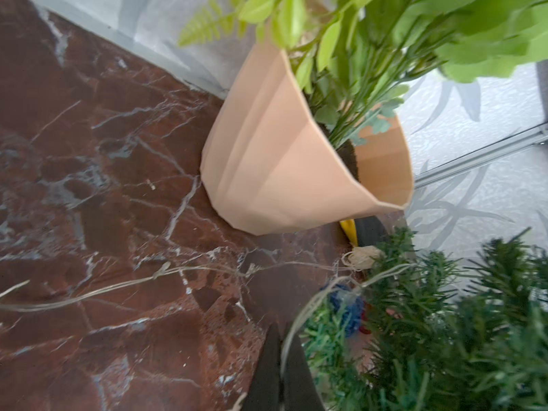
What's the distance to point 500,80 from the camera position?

approx. 42.8 cm

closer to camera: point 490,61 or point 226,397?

point 490,61

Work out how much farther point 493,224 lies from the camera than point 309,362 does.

approx. 45.2 cm

